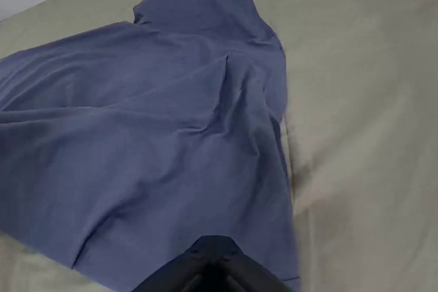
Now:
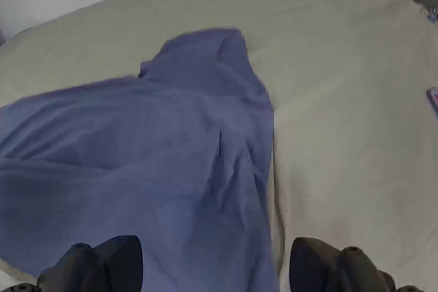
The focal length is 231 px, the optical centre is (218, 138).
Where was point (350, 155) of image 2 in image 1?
[402, 261]
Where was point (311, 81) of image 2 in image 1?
[351, 127]
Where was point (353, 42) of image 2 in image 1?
[396, 59]
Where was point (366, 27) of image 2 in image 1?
[406, 37]
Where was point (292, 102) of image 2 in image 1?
[324, 170]
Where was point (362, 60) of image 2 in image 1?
[412, 89]
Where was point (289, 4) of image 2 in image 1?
out of view
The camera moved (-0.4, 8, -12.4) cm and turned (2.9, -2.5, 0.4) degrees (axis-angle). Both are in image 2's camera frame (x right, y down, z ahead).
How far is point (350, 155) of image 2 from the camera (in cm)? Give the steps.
In image 1: (402, 261)
Lens distortion: too large to triangulate
Depth ~ 23.6 cm
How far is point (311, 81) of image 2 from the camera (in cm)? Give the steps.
In image 1: (351, 127)
Lens distortion: too large to triangulate
Depth ~ 30.8 cm
